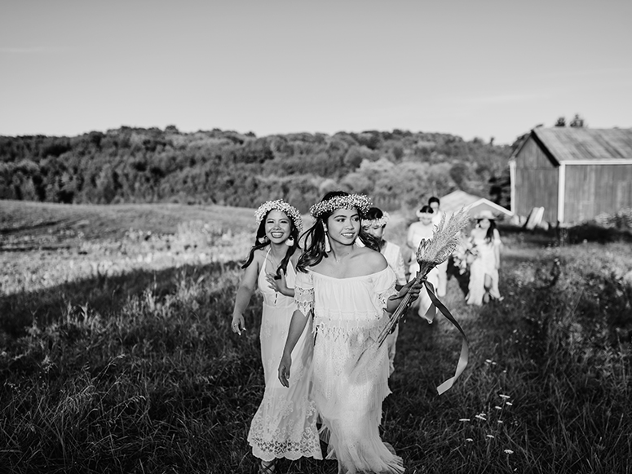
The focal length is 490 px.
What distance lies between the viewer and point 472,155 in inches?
2044

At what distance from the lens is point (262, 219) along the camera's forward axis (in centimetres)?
392

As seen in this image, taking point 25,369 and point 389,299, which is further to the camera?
point 25,369

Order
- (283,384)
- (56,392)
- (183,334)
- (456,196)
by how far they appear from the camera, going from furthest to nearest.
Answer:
(456,196) > (183,334) > (56,392) > (283,384)

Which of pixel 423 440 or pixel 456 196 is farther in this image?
pixel 456 196

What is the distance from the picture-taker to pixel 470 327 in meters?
6.75

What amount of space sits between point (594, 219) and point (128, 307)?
25.1 m

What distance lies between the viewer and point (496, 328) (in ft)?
22.0

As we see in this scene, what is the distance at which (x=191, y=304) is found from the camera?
6419 mm

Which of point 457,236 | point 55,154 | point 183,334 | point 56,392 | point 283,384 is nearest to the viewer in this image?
point 457,236

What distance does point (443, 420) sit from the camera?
13.1 ft

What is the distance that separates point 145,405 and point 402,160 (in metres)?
43.1

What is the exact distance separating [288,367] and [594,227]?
69.5 feet

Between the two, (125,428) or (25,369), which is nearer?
(125,428)

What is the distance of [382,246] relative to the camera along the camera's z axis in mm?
5546

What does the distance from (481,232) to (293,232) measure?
5623mm

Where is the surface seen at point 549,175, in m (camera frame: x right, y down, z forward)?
(12.39, -3.25, 25.85)

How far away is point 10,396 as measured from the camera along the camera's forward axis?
3839 millimetres

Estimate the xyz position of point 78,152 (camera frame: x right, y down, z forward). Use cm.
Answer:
(-1139, -403, 2326)

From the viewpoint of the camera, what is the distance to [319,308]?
3.17m

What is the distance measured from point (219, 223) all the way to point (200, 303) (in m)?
11.3

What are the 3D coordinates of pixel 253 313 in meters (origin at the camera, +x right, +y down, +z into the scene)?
(-0.81, 0.98, 6.23)

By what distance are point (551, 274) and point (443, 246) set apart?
7.72 m
